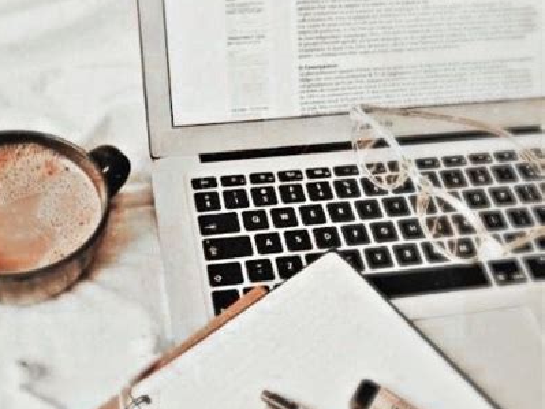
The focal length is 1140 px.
From the coffee mug at (15, 212), how far is the keyboard key at (429, 279) (inches)?
About 10.1 inches
